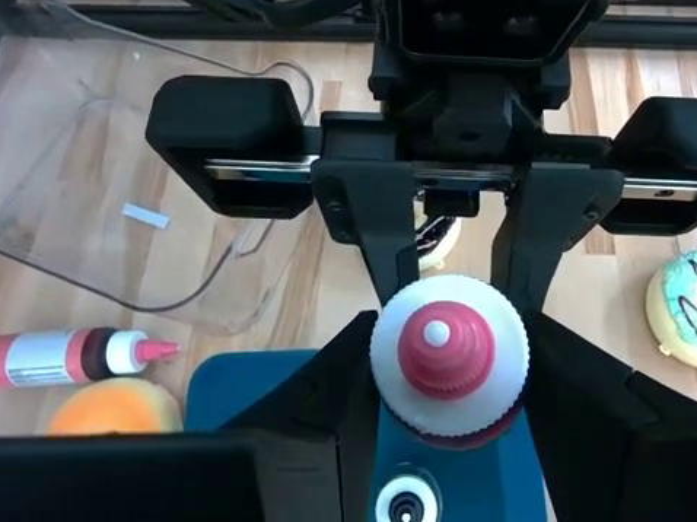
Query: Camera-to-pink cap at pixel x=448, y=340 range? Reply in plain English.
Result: In camera coordinates, the pink cap at pixel x=448, y=340 has a depth of 74 mm.
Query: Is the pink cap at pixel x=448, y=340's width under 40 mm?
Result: Yes.
